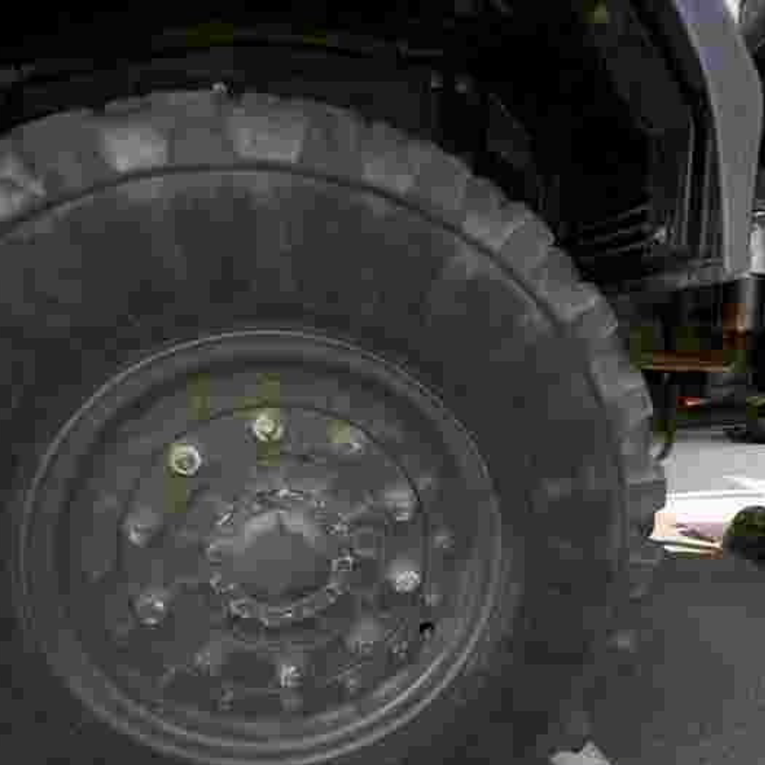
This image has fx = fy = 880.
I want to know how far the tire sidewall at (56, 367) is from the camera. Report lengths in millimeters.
990 mm.
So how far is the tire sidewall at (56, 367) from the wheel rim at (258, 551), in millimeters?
308 mm.
